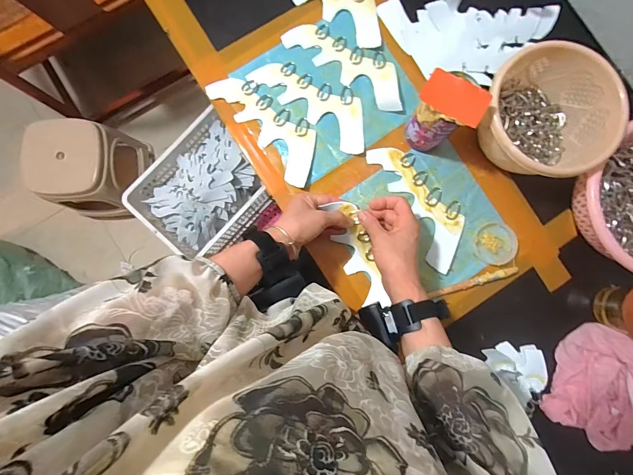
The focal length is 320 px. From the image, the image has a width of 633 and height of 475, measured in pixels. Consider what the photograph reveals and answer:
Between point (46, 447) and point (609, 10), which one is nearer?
point (46, 447)

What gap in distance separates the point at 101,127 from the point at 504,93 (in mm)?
1056

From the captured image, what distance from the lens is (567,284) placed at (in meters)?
0.51

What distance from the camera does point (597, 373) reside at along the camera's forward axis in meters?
0.47

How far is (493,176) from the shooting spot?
0.51 meters

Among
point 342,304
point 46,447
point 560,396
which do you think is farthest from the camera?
point 560,396

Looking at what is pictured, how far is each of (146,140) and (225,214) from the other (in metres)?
0.43

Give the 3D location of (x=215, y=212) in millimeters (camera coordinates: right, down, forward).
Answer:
(-340, -85, 1084)

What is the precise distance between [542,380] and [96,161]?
118.3 centimetres

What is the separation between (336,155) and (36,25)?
0.94 metres

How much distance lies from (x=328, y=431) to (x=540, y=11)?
67.5cm

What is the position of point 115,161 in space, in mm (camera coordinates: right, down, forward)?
(-635, -241, 1015)

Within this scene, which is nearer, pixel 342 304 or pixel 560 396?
pixel 342 304

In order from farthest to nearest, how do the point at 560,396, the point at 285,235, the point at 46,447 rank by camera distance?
the point at 560,396 > the point at 285,235 > the point at 46,447

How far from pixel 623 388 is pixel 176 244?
1070 mm

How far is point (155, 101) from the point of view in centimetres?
118.2

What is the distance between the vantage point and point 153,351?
0.848 feet

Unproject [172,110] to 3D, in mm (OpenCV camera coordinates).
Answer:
(-537, -475, 1204)

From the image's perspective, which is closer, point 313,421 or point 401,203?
point 313,421

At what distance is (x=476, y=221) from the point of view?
0.51m

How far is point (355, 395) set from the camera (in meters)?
0.23

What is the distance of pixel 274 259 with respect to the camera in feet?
1.23

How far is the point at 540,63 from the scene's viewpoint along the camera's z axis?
455 millimetres
